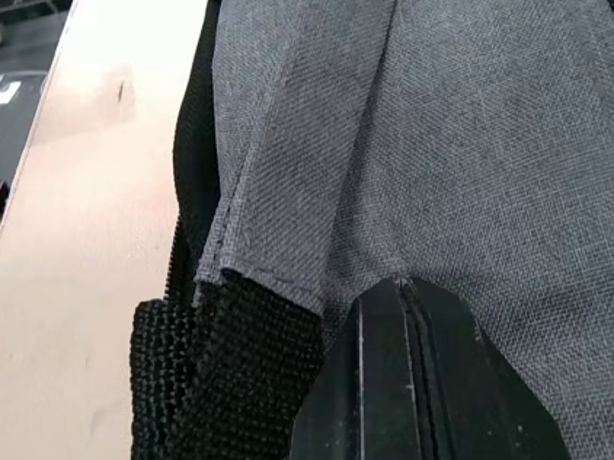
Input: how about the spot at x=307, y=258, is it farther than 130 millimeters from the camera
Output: No
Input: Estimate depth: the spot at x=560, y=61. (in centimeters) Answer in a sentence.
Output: The distance from the camera to the spot at x=560, y=61 is 10.0 centimeters.
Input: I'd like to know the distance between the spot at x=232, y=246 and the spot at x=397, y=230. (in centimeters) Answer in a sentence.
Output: The direct distance between the spot at x=232, y=246 and the spot at x=397, y=230 works out to 3.1 centimeters.
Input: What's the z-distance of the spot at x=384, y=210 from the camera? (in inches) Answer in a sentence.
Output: The distance between the lens and the spot at x=384, y=210 is 4.1 inches.
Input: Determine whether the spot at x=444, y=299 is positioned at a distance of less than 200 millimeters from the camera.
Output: Yes
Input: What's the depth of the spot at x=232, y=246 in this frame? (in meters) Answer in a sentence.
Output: The distance between the lens and the spot at x=232, y=246 is 0.089 meters.
